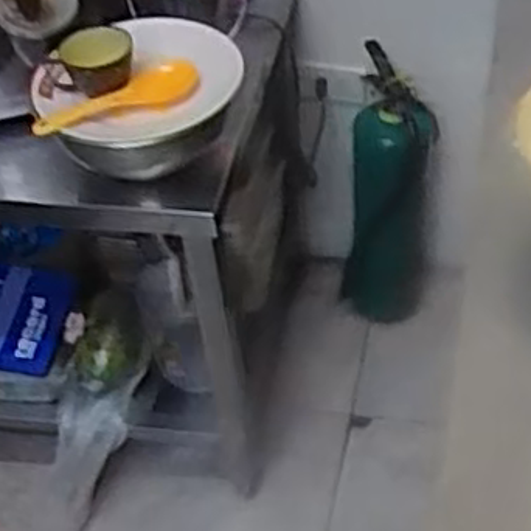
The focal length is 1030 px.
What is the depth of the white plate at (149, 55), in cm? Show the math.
Edge pixels: (30, 90), (243, 75)
Real size ≈ 25.9 cm
Apparent size = √((243 - 30)² + (90 - 75)²) = 214 px
Depth = focal length × real size / apparent size = 1030 × 25.9 / 214 = 124.7 cm
